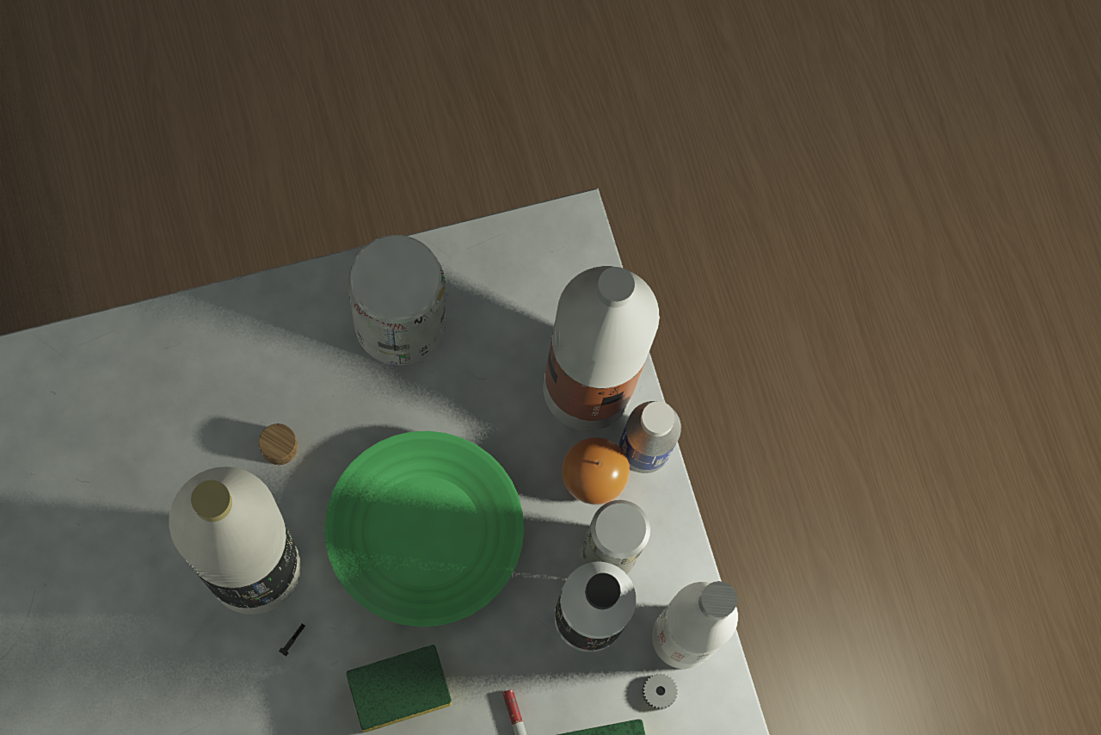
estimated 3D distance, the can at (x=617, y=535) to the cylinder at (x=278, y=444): 0.35 metres
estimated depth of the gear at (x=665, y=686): 1.62 metres
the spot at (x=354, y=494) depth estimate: 1.66 metres
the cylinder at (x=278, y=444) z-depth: 1.65 metres
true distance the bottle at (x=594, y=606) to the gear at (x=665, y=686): 0.17 metres
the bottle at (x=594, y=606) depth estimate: 1.50 metres
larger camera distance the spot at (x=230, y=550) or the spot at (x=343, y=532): The spot at (x=343, y=532)
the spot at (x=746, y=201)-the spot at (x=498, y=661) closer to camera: The spot at (x=498, y=661)
